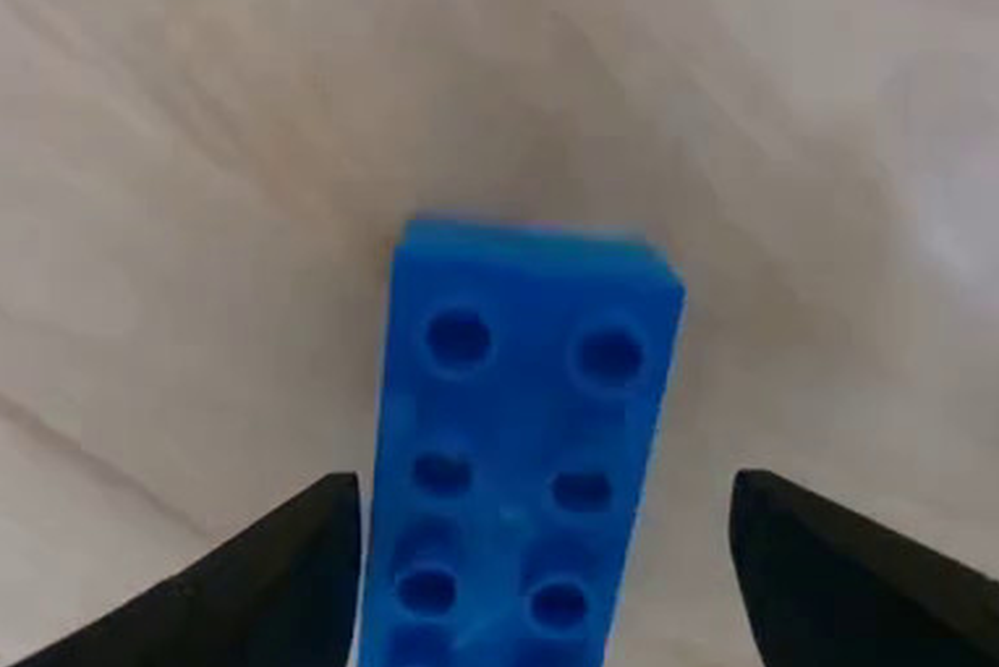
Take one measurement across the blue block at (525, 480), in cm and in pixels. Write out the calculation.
Real size ≈ 3.2 cm
Edge pixels: (374, 462), (641, 495)
Size in pixels = sqrt((641 - 374)^2 + (495 - 462)^2) = 269 px
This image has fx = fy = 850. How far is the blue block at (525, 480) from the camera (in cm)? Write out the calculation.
Depth = focal length * real size / size in pixels = 850 * 3.2 / 269 = 10.1 cm
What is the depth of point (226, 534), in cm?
13.1
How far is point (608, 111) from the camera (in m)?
0.105
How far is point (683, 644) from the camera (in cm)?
13.6
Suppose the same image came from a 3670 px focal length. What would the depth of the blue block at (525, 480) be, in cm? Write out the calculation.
Depth = focal length * real size / size in pixels = 3670 * 3.2 / 269 = 43.7 cm
